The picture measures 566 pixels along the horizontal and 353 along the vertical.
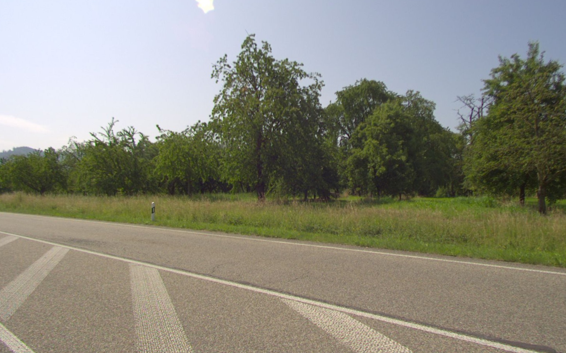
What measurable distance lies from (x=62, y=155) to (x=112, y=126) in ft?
68.3

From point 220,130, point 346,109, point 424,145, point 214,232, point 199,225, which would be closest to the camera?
point 214,232

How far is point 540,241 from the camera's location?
31.3ft

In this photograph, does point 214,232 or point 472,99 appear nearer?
point 214,232

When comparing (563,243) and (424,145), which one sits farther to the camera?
(424,145)

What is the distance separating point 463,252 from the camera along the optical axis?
8336 mm

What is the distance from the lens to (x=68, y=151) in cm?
5334

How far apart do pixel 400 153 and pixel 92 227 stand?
72.8 feet

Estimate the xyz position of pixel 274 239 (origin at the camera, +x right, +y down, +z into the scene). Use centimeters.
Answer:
(-25, 183, 1168)

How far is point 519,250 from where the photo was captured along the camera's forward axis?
9.19 meters

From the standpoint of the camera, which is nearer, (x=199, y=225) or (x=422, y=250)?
(x=422, y=250)

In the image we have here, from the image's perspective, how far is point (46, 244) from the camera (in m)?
10.7

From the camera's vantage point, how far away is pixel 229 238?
1178 centimetres

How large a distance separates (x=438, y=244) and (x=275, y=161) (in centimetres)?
1632

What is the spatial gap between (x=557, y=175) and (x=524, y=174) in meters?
1.30

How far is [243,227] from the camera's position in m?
13.8

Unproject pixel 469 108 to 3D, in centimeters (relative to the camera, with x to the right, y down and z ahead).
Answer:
(2085, -744, 4361)

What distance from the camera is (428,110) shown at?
57729 millimetres

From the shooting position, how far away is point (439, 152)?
56.5 metres

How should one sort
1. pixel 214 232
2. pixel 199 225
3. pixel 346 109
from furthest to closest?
pixel 346 109, pixel 199 225, pixel 214 232

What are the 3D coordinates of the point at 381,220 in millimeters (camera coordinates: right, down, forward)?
(3235, 1415, 12815)

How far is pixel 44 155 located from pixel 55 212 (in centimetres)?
3561

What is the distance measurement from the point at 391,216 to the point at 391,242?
3354mm
